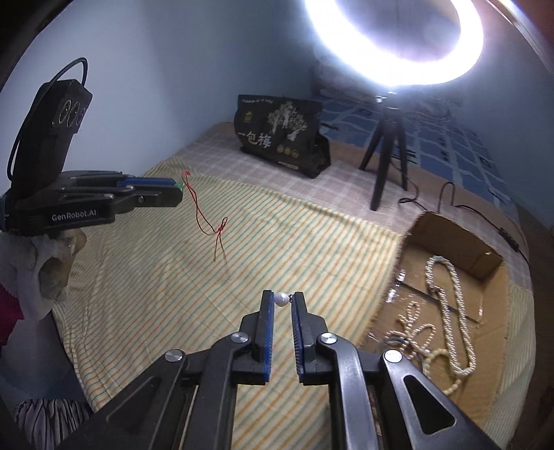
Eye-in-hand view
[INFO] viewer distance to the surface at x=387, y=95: 246 mm
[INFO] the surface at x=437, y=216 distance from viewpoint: 227 mm
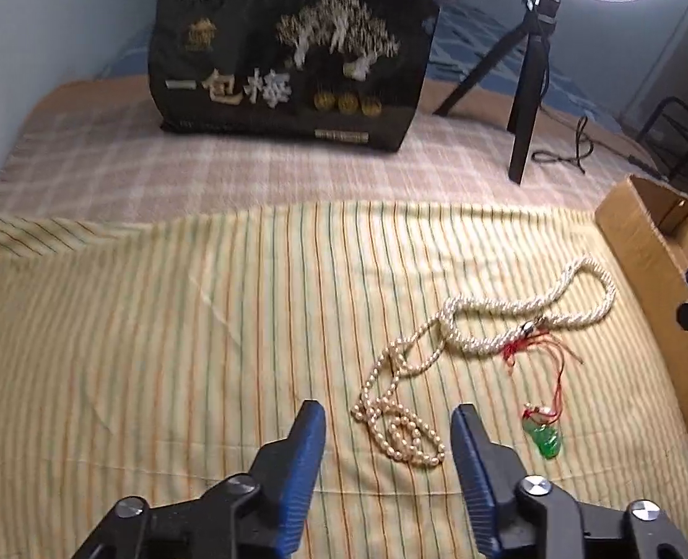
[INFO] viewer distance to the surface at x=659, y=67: 1347 mm
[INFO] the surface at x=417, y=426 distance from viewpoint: 188 mm
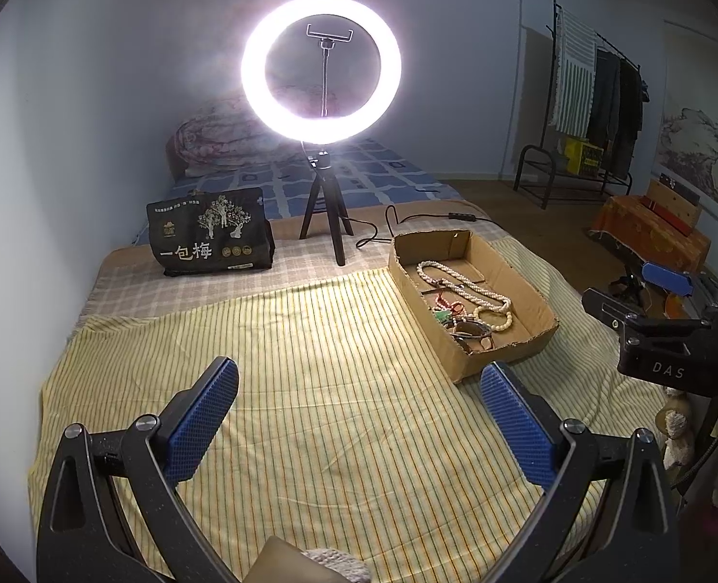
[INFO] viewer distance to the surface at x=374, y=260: 552 mm
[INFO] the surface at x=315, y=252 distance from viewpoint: 572 mm
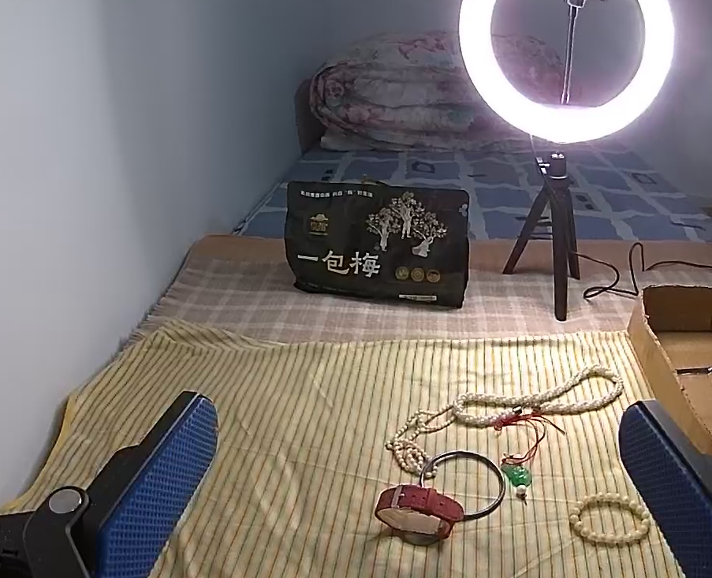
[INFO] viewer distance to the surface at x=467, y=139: 1283 mm
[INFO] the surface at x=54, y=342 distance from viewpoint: 446 mm
